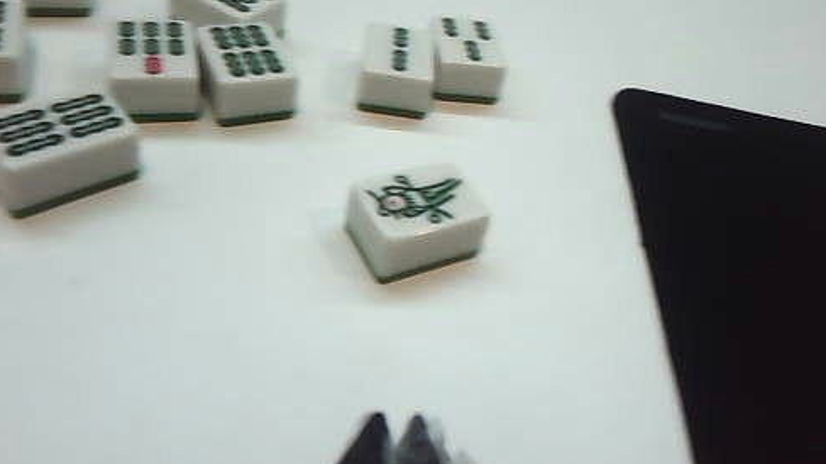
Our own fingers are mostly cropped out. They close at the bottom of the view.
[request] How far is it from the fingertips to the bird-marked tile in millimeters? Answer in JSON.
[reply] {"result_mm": 173}
